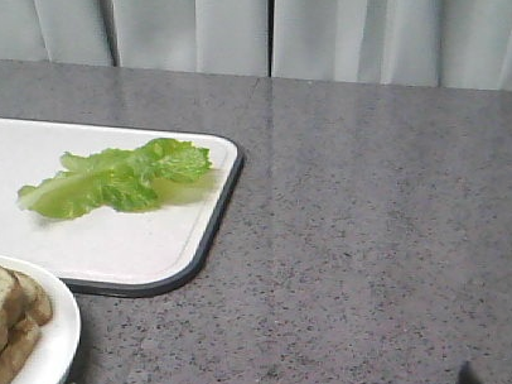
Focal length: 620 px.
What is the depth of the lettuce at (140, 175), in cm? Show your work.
Physical size: about 15.0 cm
Opposite edges: (18, 195), (210, 165)
Apparent size = sqrt((210 - 18)^2 + (195 - 165)^2) = 194 px
Depth = focal length * physical size / apparent size = 620 * 15.0 / 194 = 47.9 cm
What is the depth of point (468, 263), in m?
0.456
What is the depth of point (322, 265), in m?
0.453
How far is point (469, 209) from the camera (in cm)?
51.9
